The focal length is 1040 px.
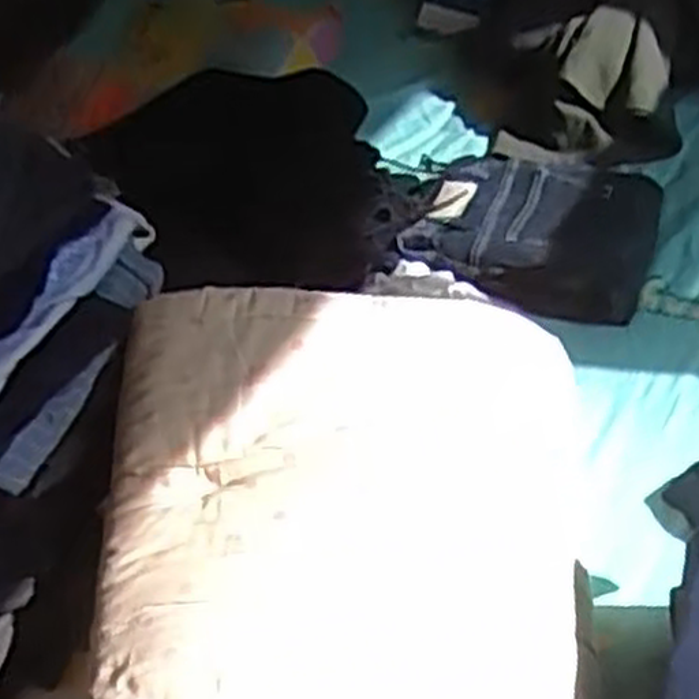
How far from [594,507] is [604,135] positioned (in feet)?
2.33

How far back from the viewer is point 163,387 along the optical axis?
100.6 centimetres

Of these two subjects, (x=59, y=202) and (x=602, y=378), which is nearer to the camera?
(x=59, y=202)

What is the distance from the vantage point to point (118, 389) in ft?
3.44

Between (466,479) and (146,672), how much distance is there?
331 mm

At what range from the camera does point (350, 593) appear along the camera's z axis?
0.84 meters

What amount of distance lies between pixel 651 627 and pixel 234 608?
42.0cm

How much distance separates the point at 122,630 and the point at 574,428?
1.654 feet

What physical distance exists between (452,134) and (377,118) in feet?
0.54

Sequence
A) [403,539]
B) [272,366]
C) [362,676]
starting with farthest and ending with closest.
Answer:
1. [272,366]
2. [403,539]
3. [362,676]

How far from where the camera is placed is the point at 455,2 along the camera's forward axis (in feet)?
6.30

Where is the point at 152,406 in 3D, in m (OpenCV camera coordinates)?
(-0.183, 0.056, 1.001)

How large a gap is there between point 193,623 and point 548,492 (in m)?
0.37

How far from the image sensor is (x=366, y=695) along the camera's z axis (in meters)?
0.79

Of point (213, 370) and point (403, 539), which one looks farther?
point (213, 370)

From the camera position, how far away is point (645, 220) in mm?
1407

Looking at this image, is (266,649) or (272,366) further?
(272,366)

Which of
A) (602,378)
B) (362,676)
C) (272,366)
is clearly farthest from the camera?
(602,378)

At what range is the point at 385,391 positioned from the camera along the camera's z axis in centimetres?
99.7

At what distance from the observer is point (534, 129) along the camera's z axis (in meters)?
1.59

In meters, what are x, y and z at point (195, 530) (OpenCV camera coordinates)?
(-0.133, 0.158, 0.903)

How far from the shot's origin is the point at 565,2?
5.409 feet

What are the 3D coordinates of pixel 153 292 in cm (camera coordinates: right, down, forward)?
(-19.7, -5.3, 110.8)
